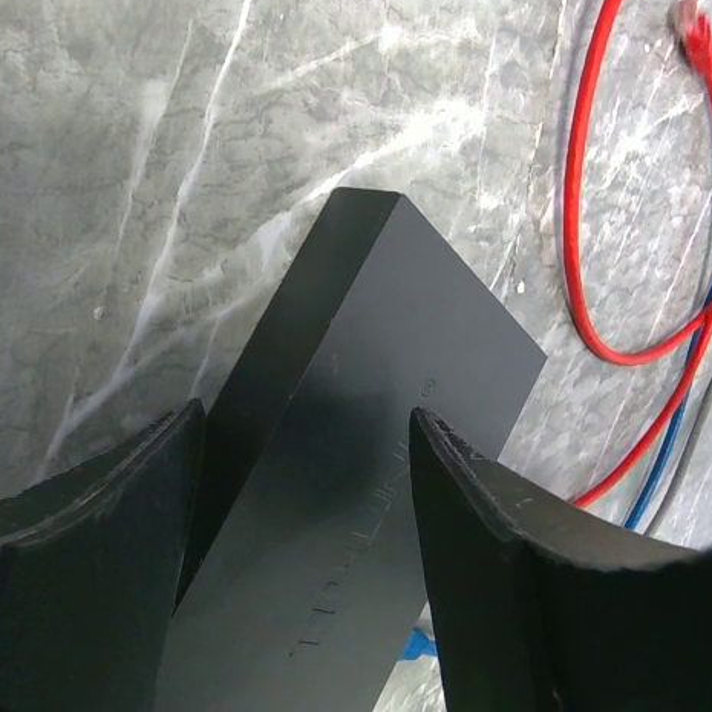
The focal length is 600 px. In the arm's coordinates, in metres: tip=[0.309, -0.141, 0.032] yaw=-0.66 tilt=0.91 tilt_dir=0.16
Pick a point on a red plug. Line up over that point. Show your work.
Red plug: at (692, 26)
Where the gripper would land: (304, 419)
Gap right in the picture ≈ 0.232 m
Gap up in the picture ≈ 0.128 m
Picture right, in the arm's axes = (cos(yaw), sin(yaw)) = (cos(-0.66), sin(-0.66)) = (0.790, -0.613)
Picture up, in the arm's axes = (-sin(yaw), cos(yaw)) = (0.613, 0.790)
Move = gap right × picture right + gap up × picture up = 0.232 × (0.790, -0.613) + 0.128 × (0.613, 0.790) = (0.262, -0.041) m
Goal = tip + move = (0.309, -0.141) + (0.262, -0.041) = (0.571, -0.182) m
Length of the move = √(0.262² + (-0.041)²) = 0.265 m
Lined up before moving (within 0.02 m)? 0.265 ≥ 0.02, so no
